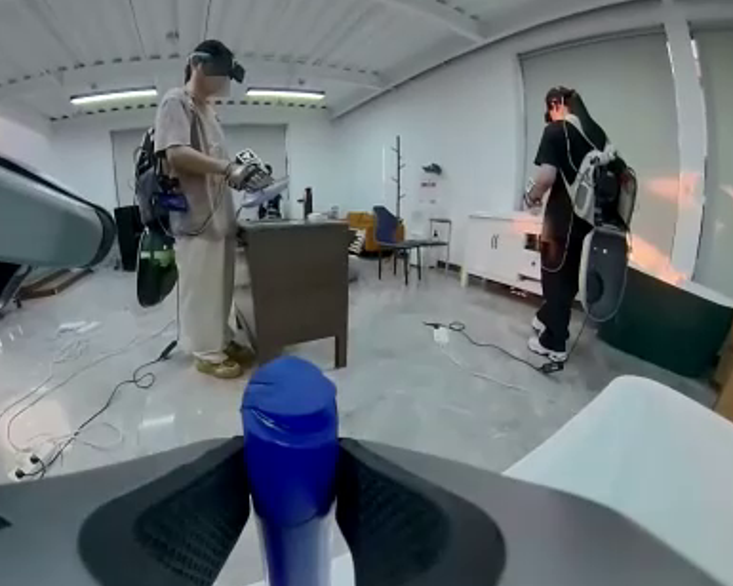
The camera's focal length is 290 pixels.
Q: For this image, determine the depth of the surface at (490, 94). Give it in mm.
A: 2945
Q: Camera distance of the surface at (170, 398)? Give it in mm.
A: 1091
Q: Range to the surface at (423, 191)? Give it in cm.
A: 400.5
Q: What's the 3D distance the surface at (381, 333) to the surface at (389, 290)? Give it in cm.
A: 100.5
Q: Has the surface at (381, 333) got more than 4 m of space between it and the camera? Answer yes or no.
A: No.
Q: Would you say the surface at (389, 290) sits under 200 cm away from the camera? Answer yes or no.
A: No.
